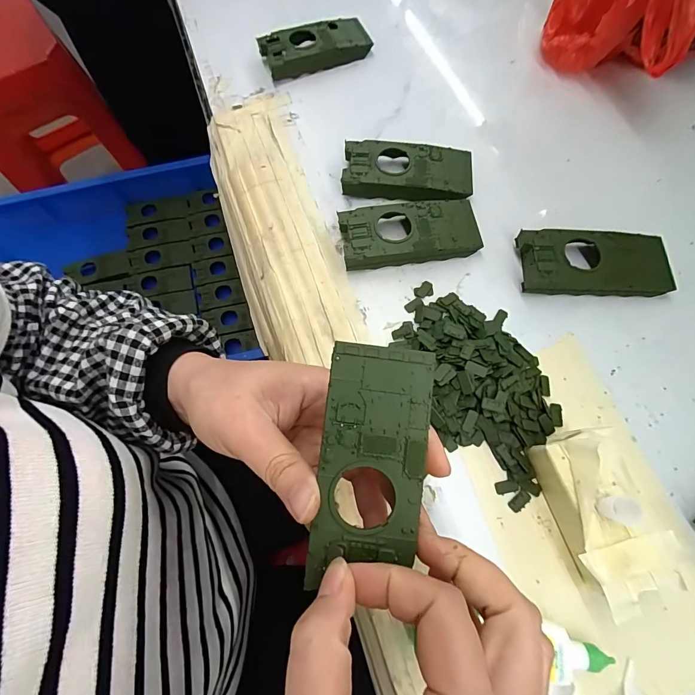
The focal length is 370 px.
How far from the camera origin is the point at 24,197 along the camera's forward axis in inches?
24.30

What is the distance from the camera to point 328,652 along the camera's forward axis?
12.3 cm

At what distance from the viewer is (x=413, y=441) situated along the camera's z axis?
16.0 cm

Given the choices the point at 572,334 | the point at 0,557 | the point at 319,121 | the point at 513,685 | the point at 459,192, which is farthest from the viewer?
the point at 319,121

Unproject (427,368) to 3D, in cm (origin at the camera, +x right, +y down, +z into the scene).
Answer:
(3.5, 0.9, 16.5)

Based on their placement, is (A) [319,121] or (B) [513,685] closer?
(B) [513,685]

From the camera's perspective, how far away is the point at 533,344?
26.5 centimetres

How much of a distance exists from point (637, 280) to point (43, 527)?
14.55 inches

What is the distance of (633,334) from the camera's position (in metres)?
0.265

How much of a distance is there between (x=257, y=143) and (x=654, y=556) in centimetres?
40.1

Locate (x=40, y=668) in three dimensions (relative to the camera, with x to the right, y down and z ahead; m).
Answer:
(-0.118, 0.124, 0.144)

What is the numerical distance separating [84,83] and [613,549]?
117.8cm

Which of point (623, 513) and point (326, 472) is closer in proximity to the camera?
point (326, 472)

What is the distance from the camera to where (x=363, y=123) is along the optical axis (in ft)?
1.137

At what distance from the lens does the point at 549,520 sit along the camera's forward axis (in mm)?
227

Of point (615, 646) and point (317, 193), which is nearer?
point (615, 646)

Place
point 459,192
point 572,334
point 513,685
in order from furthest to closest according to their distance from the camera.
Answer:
point 459,192
point 572,334
point 513,685

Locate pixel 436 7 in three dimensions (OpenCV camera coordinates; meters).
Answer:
(0.134, -0.508, 0.559)

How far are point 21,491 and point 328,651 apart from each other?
0.460ft

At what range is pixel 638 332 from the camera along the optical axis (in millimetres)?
265

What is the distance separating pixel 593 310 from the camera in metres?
0.271

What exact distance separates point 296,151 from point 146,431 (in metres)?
0.262

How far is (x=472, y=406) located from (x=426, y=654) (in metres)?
0.147
